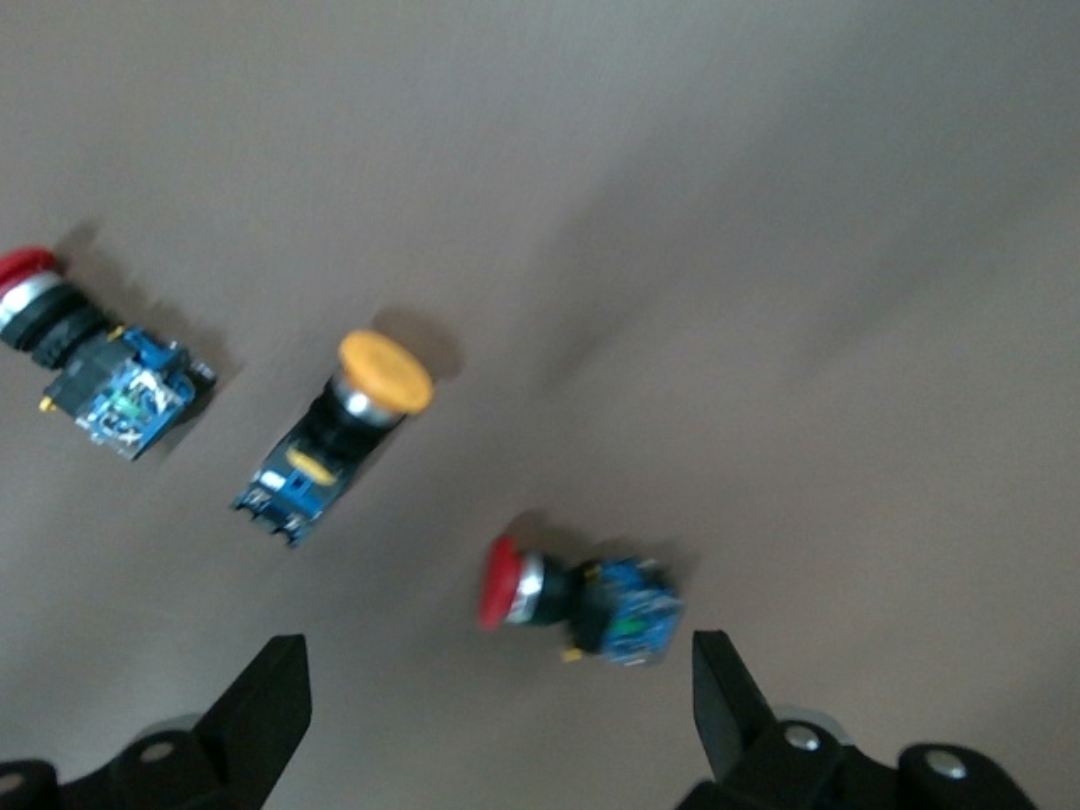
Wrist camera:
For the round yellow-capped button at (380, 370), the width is 37 millimeters.
